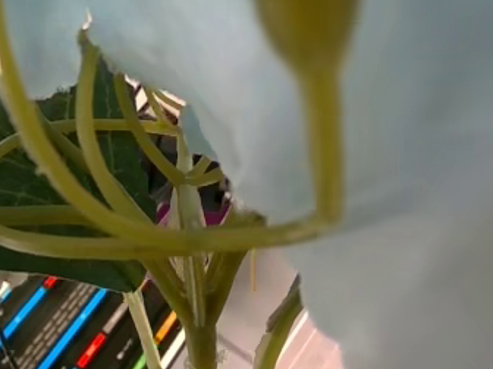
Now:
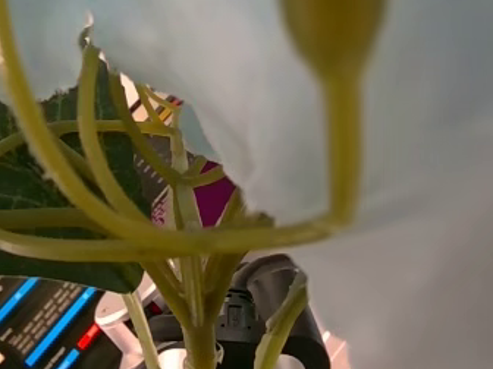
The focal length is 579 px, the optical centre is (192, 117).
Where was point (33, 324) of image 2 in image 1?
[33, 345]
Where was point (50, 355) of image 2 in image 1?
out of view
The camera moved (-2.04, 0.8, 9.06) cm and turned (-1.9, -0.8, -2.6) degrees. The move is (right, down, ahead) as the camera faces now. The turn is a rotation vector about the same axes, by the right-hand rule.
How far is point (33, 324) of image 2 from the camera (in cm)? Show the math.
In image 1: (33, 345)
Lens distortion: small
Corrected for the turn = (33, 345) rotated by (1.9, 0.8, 2.6) degrees = (34, 315)
Parallax in y = 315 - 324 = -9 px, too small to triangulate
Estimated depth ≈ 169.4 cm
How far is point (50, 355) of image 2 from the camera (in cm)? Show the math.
In image 1: out of view, so can't triangulate
Estimated depth ≈ 167.7 cm
